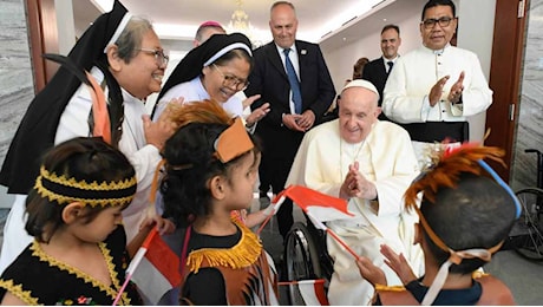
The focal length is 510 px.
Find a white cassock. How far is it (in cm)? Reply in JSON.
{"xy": [423, 80], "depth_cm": 220.6}
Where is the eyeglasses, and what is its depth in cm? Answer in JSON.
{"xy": [231, 80], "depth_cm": 169.3}
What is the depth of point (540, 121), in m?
2.804
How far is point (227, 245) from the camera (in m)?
1.235
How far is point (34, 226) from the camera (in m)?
1.104
